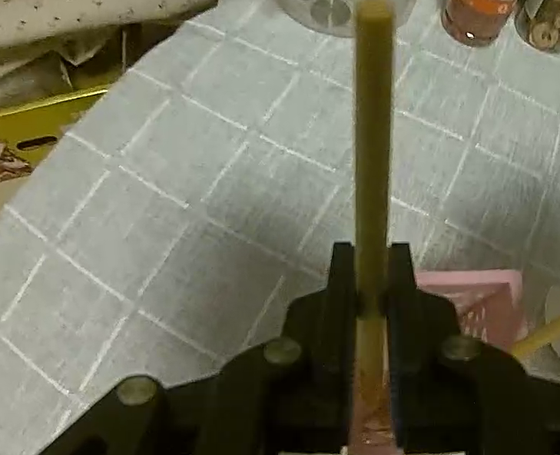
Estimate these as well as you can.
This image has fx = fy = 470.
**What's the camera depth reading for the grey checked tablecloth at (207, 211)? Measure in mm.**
302 mm

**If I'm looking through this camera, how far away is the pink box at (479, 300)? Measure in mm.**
203 mm

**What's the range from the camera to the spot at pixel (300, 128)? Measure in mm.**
329 mm

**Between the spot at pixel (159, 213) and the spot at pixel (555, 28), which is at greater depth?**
The spot at pixel (555, 28)

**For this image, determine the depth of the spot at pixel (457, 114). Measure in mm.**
338 mm

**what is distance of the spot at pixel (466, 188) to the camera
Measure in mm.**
314 mm

